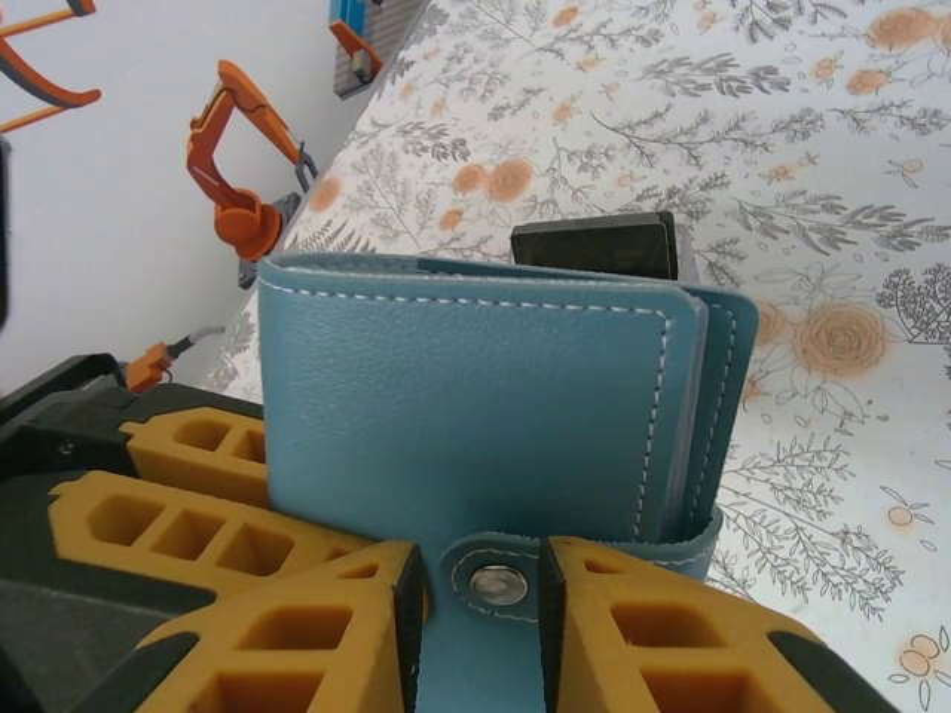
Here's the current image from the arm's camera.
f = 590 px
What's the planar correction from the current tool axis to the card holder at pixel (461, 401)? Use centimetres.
0.3 left, then 2.6 up
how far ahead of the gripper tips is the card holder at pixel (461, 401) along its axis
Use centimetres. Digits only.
0.8
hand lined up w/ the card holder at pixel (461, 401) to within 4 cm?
yes
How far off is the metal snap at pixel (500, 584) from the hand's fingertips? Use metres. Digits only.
0.008
